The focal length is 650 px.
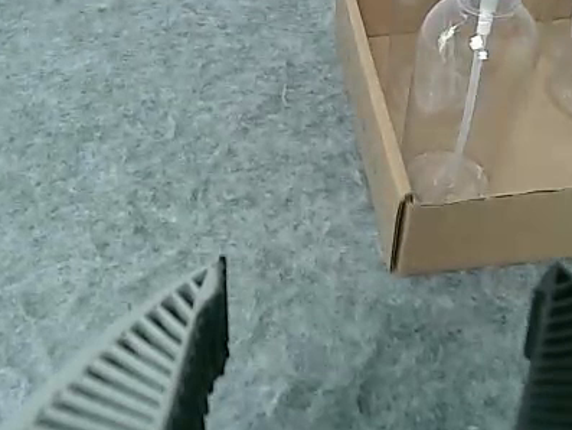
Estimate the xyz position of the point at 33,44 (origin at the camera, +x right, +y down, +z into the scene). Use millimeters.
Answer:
(-136, -92, 348)

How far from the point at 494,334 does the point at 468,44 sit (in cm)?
10.1

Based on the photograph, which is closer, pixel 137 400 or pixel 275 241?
pixel 137 400

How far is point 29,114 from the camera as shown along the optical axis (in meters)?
0.314

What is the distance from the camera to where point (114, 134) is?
30.1 cm

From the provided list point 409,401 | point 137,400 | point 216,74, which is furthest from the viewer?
point 216,74

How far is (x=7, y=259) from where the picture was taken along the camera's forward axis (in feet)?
0.873

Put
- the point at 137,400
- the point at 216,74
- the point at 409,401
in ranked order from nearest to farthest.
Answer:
the point at 137,400 → the point at 409,401 → the point at 216,74

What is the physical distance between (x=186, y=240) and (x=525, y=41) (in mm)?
147

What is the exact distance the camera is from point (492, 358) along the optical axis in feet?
0.736

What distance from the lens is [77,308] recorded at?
0.820 ft

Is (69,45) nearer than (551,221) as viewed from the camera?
No

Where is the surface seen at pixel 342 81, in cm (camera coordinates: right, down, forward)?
(2.7, -6.4, 31.0)

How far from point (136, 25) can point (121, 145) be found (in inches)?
3.51

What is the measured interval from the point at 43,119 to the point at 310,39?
13.7 centimetres

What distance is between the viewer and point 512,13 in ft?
0.679

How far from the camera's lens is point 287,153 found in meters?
0.285

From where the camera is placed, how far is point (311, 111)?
29.9cm

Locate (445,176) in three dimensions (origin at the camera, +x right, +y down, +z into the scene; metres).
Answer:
(0.064, -0.015, 0.258)

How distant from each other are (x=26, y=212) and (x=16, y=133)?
50mm

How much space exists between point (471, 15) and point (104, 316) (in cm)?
16.9

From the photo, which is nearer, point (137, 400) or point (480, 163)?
point (137, 400)

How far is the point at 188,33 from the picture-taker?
34.2cm
